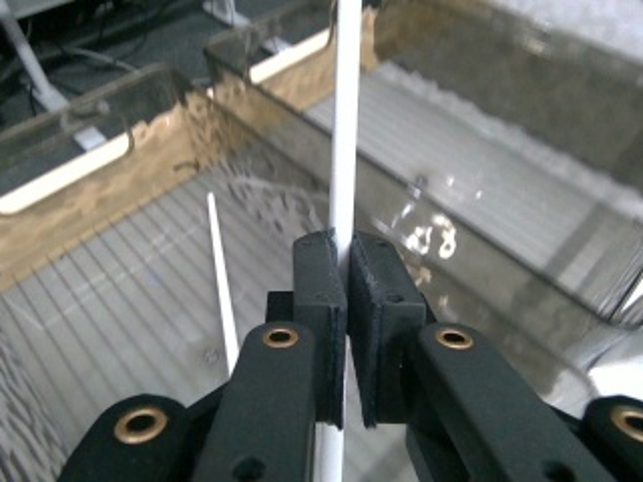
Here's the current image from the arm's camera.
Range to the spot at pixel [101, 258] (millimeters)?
It's 258 millimeters away.
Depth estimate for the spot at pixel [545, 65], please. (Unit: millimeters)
The camera is 277 millimeters from the spot at pixel [545, 65].
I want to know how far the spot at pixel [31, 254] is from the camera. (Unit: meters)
Depth: 0.253 meters.
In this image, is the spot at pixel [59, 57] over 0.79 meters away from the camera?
yep
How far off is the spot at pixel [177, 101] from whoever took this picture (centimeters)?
Roughly 26.5 centimeters.
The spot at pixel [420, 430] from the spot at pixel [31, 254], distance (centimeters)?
My estimate is 26.3 centimeters.
